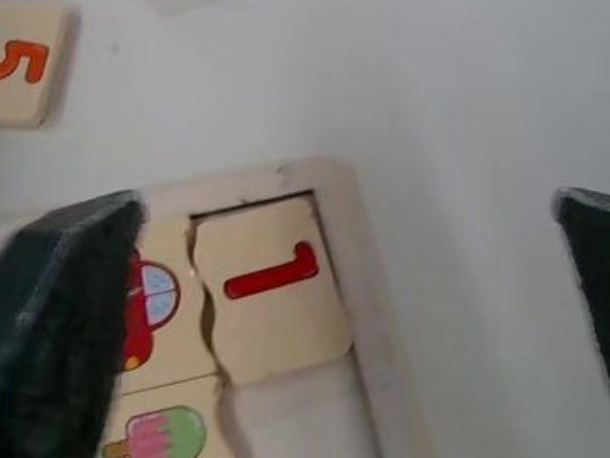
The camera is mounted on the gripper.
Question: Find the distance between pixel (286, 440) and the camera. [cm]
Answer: 13.8 centimeters

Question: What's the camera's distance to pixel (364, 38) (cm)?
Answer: 17.5 centimeters

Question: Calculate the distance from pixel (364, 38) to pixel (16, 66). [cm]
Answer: 9.2 centimeters

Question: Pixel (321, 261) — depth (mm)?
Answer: 150 millimeters

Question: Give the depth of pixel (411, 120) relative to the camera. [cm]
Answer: 16.7 centimeters

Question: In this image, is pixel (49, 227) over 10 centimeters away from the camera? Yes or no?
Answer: No

